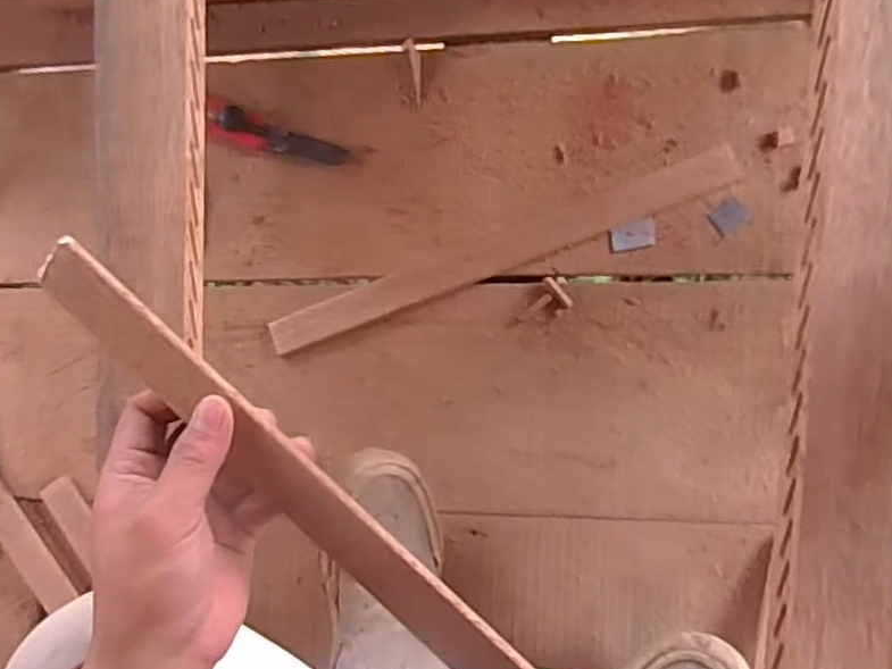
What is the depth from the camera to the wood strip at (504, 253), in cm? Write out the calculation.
Edges: (272, 345), (736, 164)
True size across the view ≈ 41.0 cm
Apparent size = sqrt((736 - 272)^2 + (345 - 164)^2) = 498 px
Focal length ≈ 730 px
Depth = focal length * true size / apparent size = 730 * 41.0 / 498 = 60.1 cm
